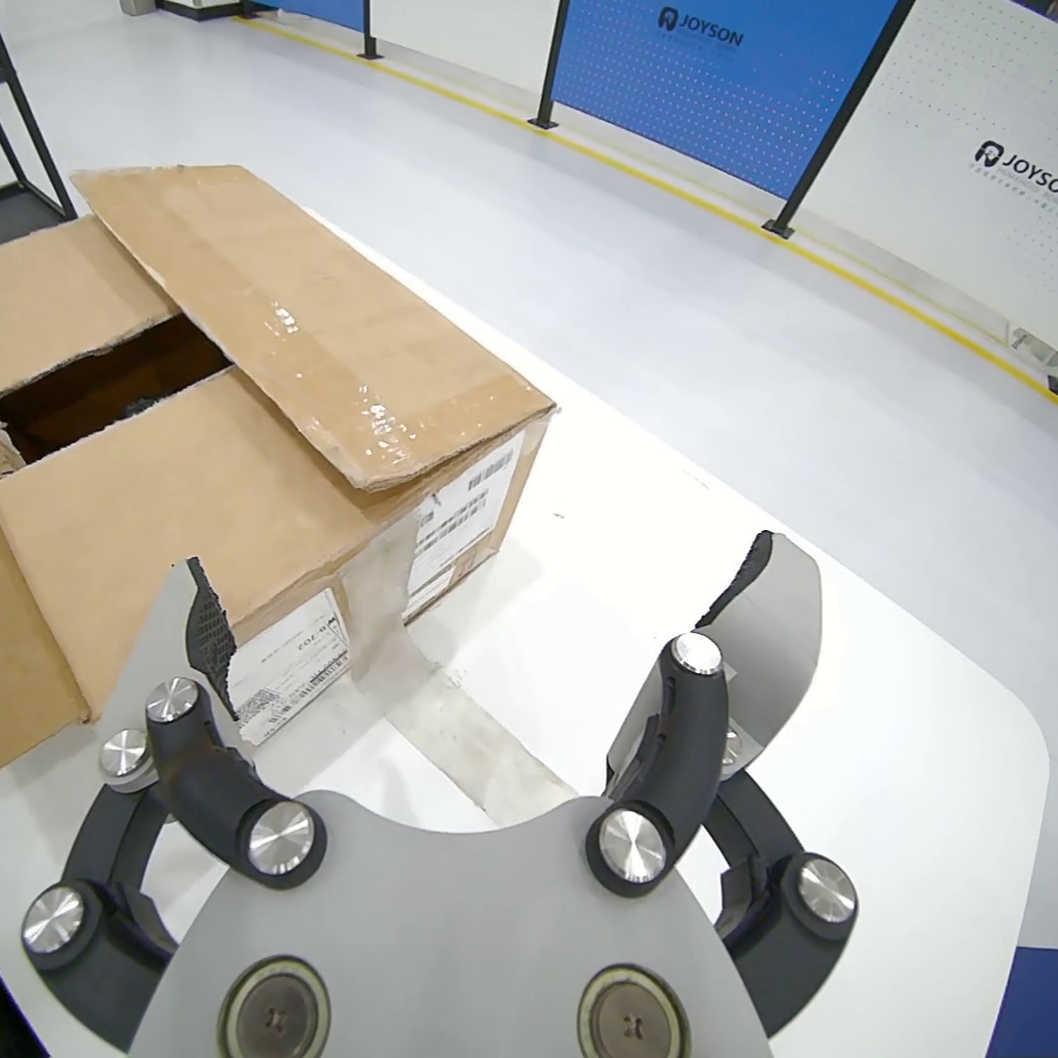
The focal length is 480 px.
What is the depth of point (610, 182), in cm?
230.9
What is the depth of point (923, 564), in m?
1.266
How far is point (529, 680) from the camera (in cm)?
33.2
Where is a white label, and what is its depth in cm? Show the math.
Location: (464, 512)
Edges: (411, 566), (521, 446)
Apparent size = √((521 − 411)² + (566 − 446)²) = 163 px
True size ≈ 8.7 cm
Distance from the camera = focal length × true size ÷ apparent size = 480 × 8.7 ÷ 163 = 25.6 cm
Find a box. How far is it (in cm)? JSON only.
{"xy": [165, 376], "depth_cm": 38.7}
